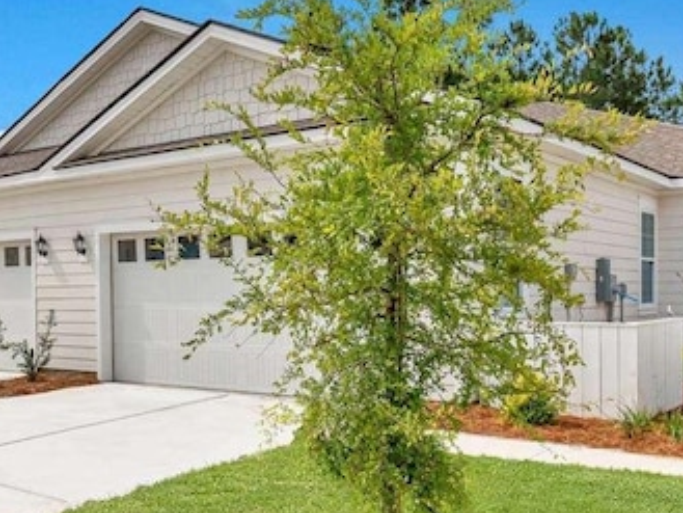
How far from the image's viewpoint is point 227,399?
955cm

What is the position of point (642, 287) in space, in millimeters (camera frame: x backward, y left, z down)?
(-12753, -4560, 497)

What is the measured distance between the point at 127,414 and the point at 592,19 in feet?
80.7

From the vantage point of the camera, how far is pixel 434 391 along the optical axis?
2.92m

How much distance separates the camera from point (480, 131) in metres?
2.91

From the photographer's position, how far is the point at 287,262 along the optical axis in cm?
280

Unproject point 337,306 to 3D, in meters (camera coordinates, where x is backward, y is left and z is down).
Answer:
(-2.78, 0.02, 0.17)

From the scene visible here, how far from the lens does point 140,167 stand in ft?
34.6

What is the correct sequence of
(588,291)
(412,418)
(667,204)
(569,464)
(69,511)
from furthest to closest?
(667,204) → (588,291) → (569,464) → (69,511) → (412,418)

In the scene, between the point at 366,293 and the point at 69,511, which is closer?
the point at 366,293

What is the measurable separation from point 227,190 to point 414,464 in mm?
7608

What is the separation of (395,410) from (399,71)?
1.15 meters

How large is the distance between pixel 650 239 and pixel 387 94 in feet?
36.9

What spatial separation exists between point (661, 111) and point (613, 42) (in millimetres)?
3957

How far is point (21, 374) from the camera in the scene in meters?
12.2

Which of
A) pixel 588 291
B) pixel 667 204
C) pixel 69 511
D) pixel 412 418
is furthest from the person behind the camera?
pixel 667 204

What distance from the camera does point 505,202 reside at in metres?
2.88

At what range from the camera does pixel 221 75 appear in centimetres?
1079

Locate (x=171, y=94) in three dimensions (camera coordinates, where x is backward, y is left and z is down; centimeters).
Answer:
(-1121, 240, -227)

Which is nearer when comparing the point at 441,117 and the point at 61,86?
the point at 441,117

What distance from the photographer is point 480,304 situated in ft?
9.35

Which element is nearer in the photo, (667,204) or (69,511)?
(69,511)

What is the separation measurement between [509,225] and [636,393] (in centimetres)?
553
